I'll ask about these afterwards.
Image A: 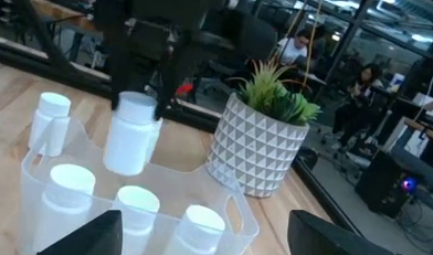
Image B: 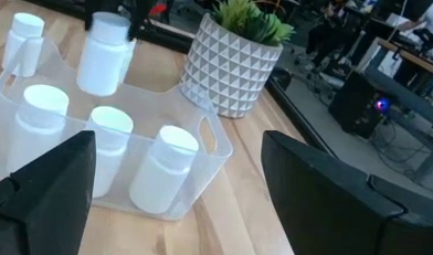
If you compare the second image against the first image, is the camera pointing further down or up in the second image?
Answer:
down
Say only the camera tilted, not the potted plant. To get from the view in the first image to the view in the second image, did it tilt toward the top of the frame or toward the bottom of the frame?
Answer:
toward the bottom of the frame
